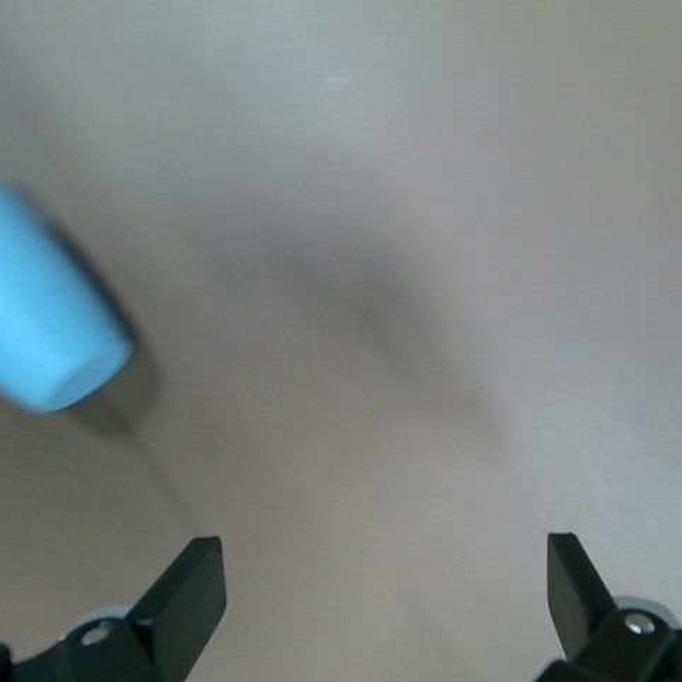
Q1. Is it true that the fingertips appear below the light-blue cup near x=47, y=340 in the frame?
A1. yes

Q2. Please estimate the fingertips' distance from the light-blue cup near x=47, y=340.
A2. 20.4 centimeters

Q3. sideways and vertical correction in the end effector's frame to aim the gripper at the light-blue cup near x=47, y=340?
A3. 16.8 centimeters to the left, 5.0 centimeters up

